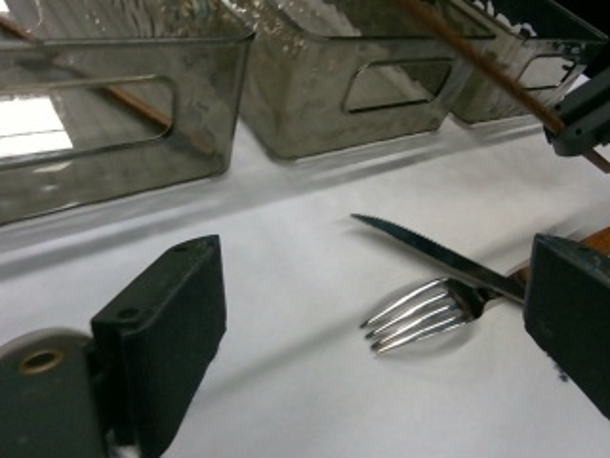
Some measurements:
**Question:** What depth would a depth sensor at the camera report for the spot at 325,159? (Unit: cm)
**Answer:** 25.4 cm

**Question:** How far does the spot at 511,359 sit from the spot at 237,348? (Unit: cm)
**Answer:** 12.8 cm

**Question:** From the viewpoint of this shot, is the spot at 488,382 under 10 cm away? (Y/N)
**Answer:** N

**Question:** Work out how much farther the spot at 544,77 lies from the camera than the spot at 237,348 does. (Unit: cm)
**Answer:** 16.5 cm

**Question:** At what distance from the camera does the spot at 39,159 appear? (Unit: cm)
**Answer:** 16.0 cm

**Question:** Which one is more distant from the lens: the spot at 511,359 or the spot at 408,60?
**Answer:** the spot at 408,60

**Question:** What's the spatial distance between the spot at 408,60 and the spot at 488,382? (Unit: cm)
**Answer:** 17.2 cm

